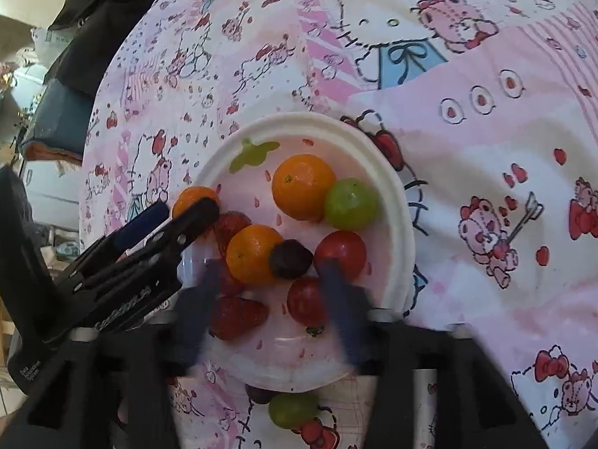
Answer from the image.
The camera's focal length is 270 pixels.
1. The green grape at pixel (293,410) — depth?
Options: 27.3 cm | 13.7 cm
13.7 cm
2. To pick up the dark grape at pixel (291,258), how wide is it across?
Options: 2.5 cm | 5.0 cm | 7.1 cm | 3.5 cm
2.5 cm
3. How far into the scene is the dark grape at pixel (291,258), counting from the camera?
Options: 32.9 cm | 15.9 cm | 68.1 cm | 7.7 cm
15.9 cm
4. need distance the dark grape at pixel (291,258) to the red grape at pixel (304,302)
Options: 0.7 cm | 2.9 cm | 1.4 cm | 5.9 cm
2.9 cm
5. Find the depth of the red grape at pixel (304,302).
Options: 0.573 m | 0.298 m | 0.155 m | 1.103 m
0.155 m
